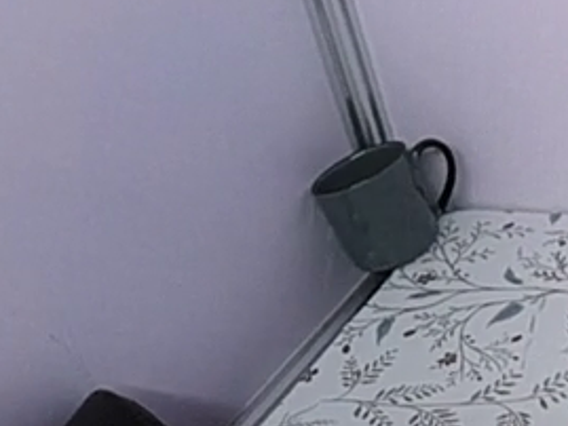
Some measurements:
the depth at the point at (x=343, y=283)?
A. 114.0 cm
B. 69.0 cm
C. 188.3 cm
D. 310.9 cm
B
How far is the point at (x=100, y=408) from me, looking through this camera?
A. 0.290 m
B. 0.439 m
B
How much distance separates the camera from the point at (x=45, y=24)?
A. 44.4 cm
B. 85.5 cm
A
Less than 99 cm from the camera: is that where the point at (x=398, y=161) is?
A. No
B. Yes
B
